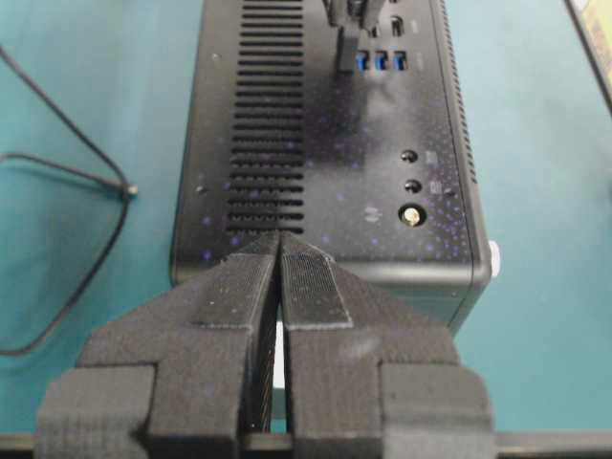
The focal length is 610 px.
### Range to the blue ports at pixel x=382, y=64, in cm? Just the number.
27.1

### Range to the box at pixel x=335, y=143, in cm? Just the number.
24.1

### Range to pixel x=166, y=412, in cm? Just the number.
7.6

### Range to pixel x=338, y=69, in cm? Just the number.
26.1

### Range to pixel x=408, y=131, in cm? Just the number.
24.5

